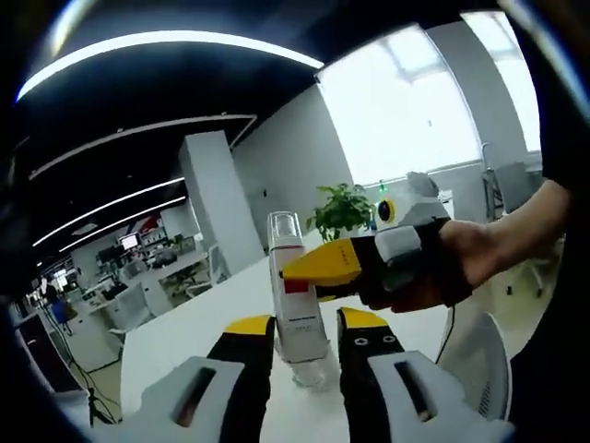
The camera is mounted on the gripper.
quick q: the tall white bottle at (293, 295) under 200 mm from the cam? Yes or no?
yes

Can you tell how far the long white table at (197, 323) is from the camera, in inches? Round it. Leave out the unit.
28

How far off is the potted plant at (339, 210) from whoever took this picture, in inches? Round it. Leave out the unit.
39

